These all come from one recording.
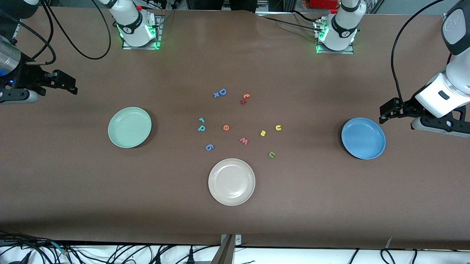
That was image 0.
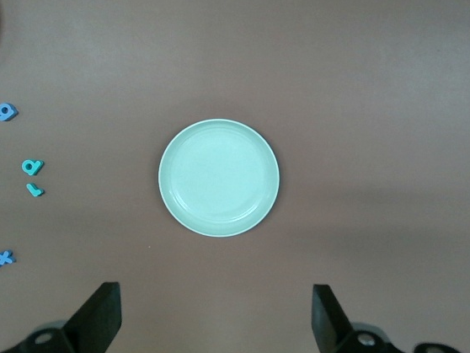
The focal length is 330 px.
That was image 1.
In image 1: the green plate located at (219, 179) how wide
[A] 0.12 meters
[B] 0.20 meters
B
